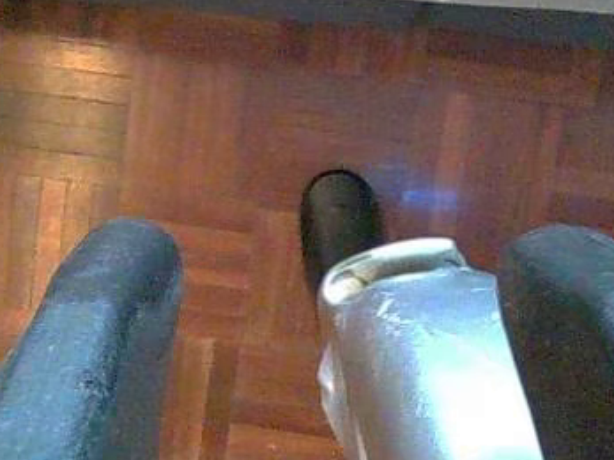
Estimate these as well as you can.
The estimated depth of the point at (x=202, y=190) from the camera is 659 mm.
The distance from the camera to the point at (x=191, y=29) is 642 mm.
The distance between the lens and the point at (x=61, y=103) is 652 mm.
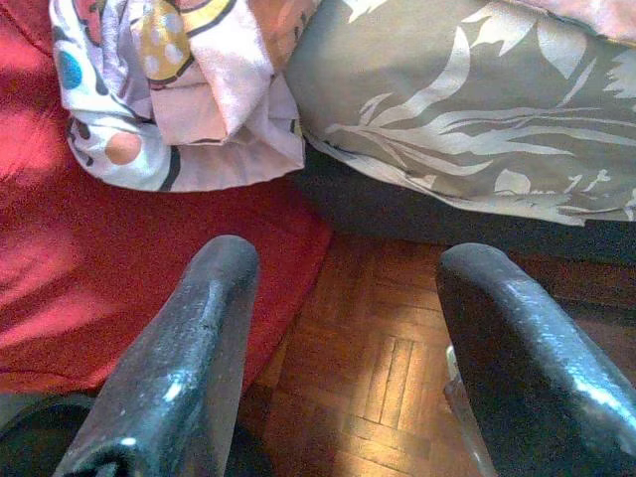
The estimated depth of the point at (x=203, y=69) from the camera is 276 mm.
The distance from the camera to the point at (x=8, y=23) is 304 mm.
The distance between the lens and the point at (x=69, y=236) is 360 mm.
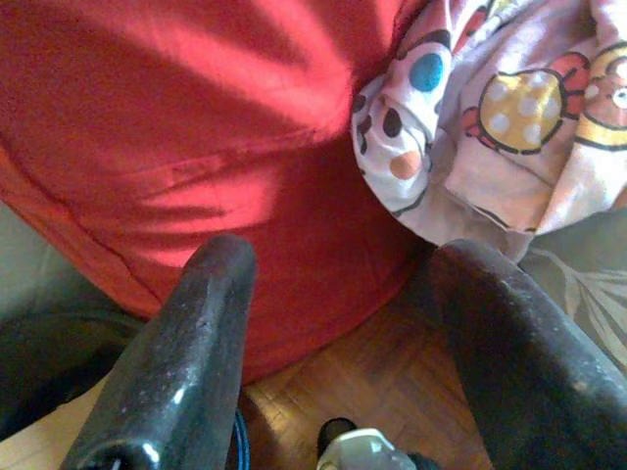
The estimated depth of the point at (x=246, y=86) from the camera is 192 mm.
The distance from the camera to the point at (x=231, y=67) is 177 mm.
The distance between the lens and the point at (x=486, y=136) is 298 mm.
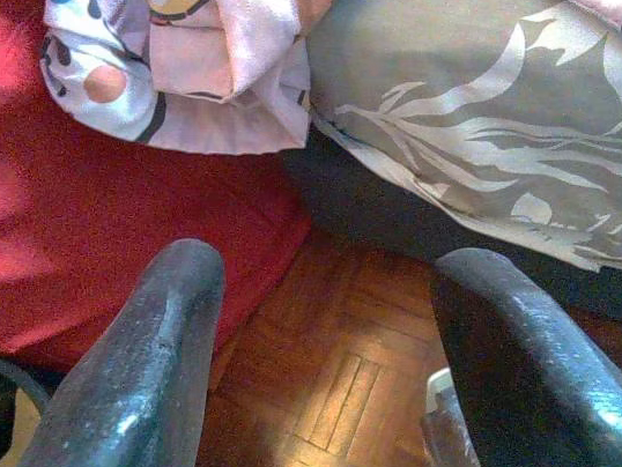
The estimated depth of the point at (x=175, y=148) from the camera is 377 mm.
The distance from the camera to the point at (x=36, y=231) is 377 mm.
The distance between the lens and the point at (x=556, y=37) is 265 mm.
